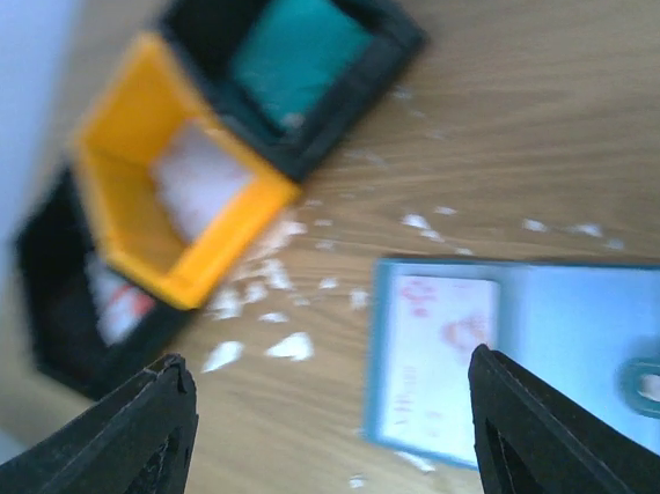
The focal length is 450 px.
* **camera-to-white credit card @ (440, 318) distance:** 23.8 centimetres
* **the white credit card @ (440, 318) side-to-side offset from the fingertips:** right 5.7 centimetres
